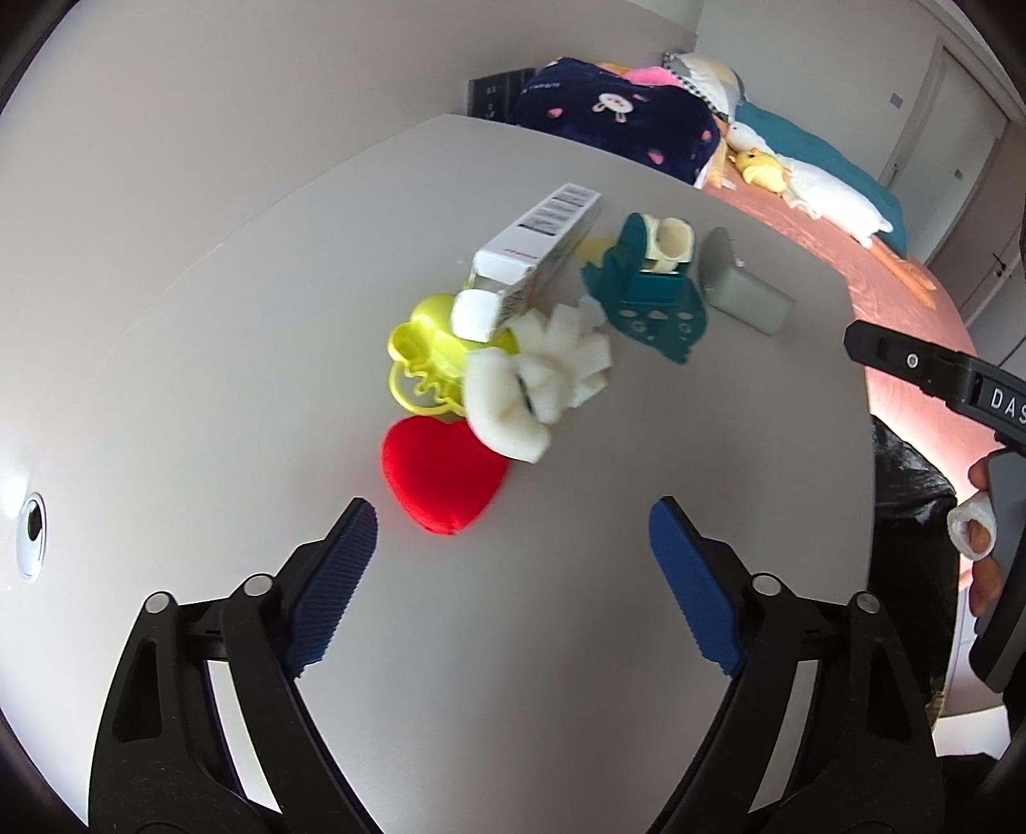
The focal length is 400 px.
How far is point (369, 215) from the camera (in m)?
0.247
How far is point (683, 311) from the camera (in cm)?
22.1
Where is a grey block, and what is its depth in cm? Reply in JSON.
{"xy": [748, 299], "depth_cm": 20.6}
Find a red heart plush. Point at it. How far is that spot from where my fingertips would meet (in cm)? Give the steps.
Where the fingertips would meet: pixel (513, 512), depth: about 13.1 cm
Red heart plush: pixel (440, 475), depth: about 13.3 cm
Forward = object depth - fingertip depth = 13.3 - 13.1 = 0.2 cm
Right of the fingertips: about -2.5 cm
Down from the fingertips: about -1.2 cm
Total distance = sqrt(forward^2 + right^2 + down^2) = sqrt(0.2^2 + (-2.5)^2 + (-1.2)^2) = 2.8 cm
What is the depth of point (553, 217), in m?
0.189
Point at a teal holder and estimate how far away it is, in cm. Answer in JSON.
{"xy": [648, 296], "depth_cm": 21.6}
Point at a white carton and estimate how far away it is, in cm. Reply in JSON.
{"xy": [546, 251], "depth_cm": 16.2}
